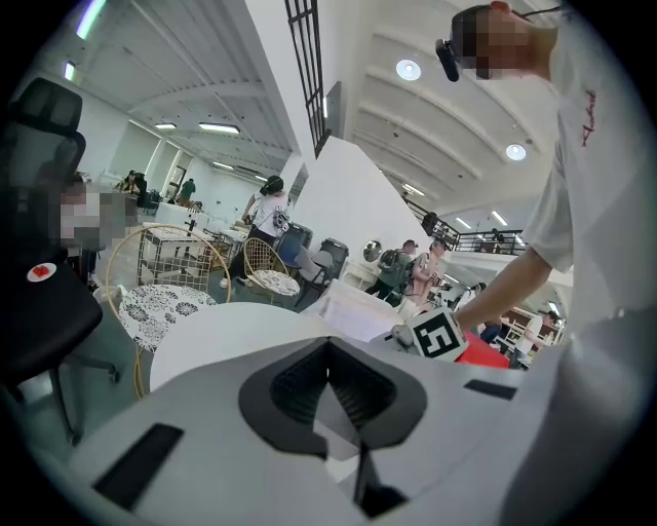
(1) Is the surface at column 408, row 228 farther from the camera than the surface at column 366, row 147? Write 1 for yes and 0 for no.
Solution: 0
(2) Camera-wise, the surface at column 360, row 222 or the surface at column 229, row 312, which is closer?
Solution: the surface at column 229, row 312
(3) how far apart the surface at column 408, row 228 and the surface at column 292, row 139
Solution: 10.6 ft
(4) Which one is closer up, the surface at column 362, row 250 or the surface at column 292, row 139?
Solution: the surface at column 292, row 139
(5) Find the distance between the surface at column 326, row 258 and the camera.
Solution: 9.3 ft
